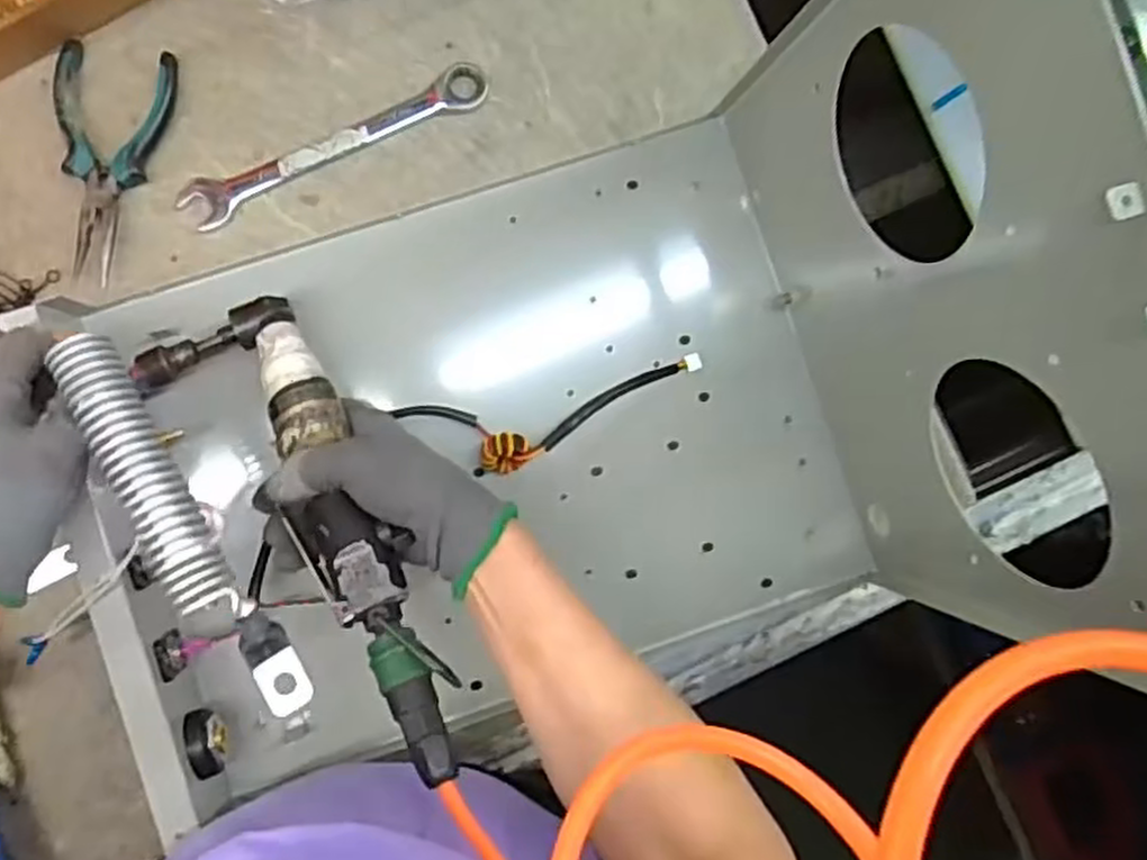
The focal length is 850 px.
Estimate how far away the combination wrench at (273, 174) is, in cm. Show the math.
Opposite edges: (181, 212), (484, 73)
True size parallel to the image plane ≈ 22.6 cm
Size in the image = √((484 - 181)² + (212 - 73)²) = 333 px
Distance from the camera = focal length × true size / size in the image = 850 × 22.6 / 333 = 57.7 cm
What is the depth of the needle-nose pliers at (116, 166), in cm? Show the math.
Opposite edges: (71, 39), (104, 284)
True size parallel to the image plane ≈ 16.2 cm
Size in the image = √((104 - 71)² + (284 - 39)²) = 247 px
Distance from the camera = focal length × true size / size in the image = 850 × 16.2 / 247 = 55.7 cm
